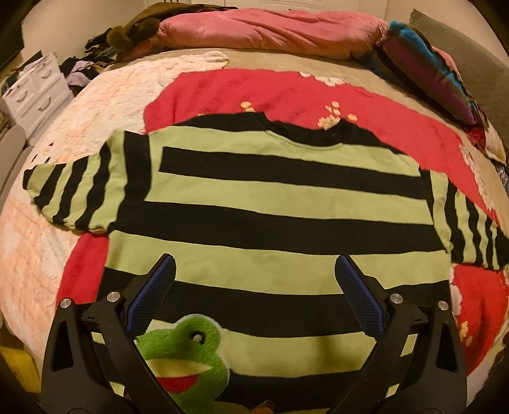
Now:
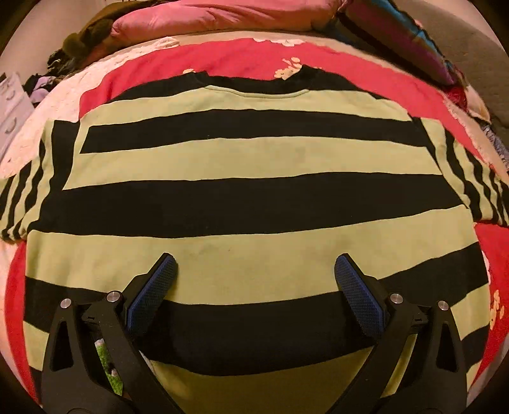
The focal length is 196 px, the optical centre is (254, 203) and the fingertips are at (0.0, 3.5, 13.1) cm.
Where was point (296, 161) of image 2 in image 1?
[328, 208]
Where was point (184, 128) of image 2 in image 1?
[249, 167]
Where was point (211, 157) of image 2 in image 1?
[271, 197]
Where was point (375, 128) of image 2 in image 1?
[388, 183]
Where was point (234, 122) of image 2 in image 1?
[287, 169]
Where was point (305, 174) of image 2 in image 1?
[332, 218]
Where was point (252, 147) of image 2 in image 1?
[299, 192]
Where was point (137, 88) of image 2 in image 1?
[205, 117]
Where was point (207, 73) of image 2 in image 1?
[265, 115]
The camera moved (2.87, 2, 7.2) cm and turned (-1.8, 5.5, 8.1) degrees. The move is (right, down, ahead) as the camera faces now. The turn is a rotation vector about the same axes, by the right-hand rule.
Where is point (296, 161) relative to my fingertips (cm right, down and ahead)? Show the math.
Match in image 1: (328, 208)
Lens distortion: small
With the camera's turn undone = (328, 208) rotated by (1.8, -5.5, -8.1) degrees = (307, 193)
Parallax in y = 193 - 161 = 32 px
Pixels from centre = 193 - 203 = -10 px
Depth = (focal length * move down - pixels from centre * move ahead) / parallax = (196 * 2 - (-10) * 7.2) / 32 = (392 - (-72)) / 32 = 464 / 32 = 14.5 cm
Right of the camera = (x - centre x) * depth / focal length = (296 - 254) * 14.5 / 196 = 3.1 cm
Down from the camera = (y - centre y) * depth / focal length = (161 - 203) * 14.5 / 196 = -3.1 cm
Offset = (right, down, depth) - fingertips = (3.1, -3.1, 14.5) - (0.0, 3.5, 13.1) = (3.1, -6.6, 1.4) cm
Is that point where the fingertips would close? no
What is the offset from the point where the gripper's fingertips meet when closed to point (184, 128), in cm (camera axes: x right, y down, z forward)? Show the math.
Match in image 1: (249, 167)
Lens distortion: too large to triangulate
Depth by eye: about 15.6 cm
Right of the camera: about -6.2 cm
Down from the camera: about -6.6 cm
Offset = (right, down, depth) - fingertips = (-6.2, -6.6, 15.6) - (0.0, 3.5, 13.1) = (-6.2, -10.1, 2.5) cm
Is that point where the fingertips would close? no
